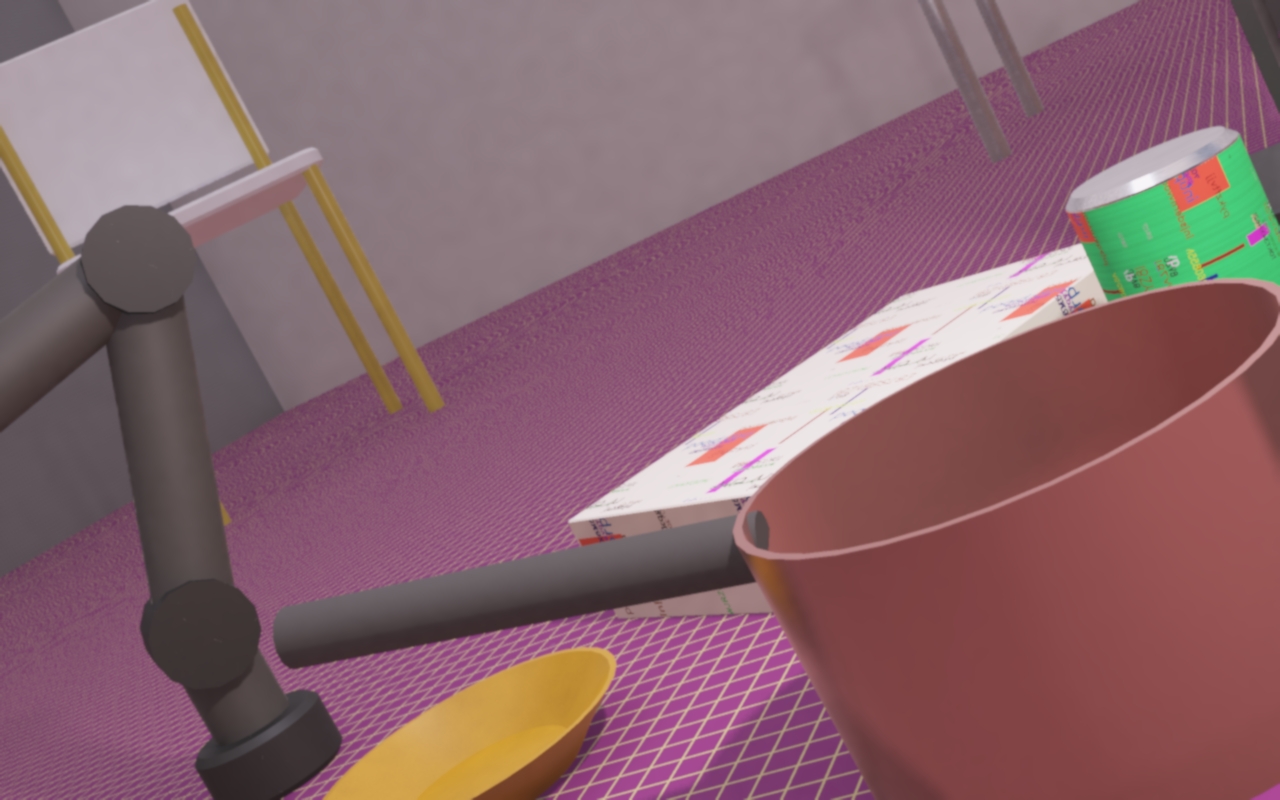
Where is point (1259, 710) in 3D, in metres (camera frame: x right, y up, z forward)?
(0.151, -0.076, 0.357)

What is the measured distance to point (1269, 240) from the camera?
590mm

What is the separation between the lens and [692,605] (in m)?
0.704

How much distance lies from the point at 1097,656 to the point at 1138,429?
0.522 ft

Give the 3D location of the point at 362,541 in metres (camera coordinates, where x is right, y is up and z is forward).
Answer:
(-0.272, -0.139, 1.435)

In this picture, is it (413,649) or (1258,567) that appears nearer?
(1258,567)

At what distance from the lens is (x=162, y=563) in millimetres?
750

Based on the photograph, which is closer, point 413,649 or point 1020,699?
point 1020,699

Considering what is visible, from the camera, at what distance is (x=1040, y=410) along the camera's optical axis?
50.6 cm

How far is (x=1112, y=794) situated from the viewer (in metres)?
0.364

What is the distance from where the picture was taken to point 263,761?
74.6 centimetres

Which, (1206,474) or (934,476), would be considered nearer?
(1206,474)

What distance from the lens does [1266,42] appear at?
2.254ft

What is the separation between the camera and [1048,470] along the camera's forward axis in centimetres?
51.0

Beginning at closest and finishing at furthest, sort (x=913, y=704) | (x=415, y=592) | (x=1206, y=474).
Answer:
(x=1206, y=474)
(x=913, y=704)
(x=415, y=592)

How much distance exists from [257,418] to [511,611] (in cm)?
454.5

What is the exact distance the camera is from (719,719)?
1.874 feet

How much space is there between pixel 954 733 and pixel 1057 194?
43.18 inches

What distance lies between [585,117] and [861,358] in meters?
3.552

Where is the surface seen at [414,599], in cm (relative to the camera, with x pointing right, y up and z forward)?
(-7.4, -6.6, 48.2)

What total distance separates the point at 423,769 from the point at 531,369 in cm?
159.9

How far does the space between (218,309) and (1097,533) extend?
15.704 ft

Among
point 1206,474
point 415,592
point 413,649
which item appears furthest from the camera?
point 413,649
